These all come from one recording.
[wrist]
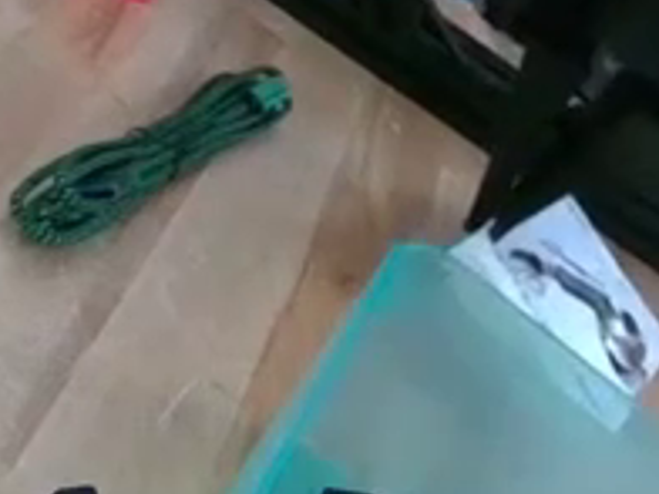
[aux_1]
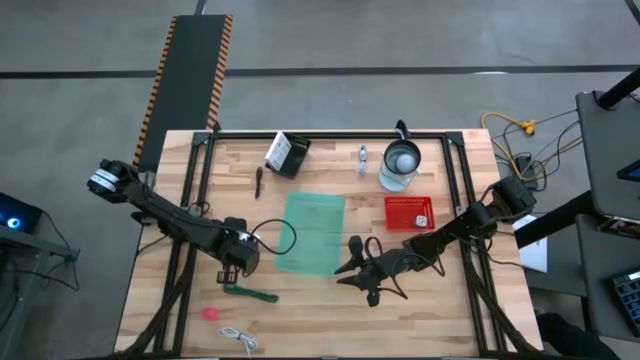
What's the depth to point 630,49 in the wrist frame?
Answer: 34.4 cm
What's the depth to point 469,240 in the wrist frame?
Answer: 40.4 cm
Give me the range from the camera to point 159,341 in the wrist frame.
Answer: 30.2 cm
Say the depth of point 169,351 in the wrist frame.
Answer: 30.2 cm
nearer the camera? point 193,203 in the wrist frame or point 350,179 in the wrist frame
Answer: point 193,203 in the wrist frame
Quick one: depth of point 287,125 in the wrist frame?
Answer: 44.8 cm
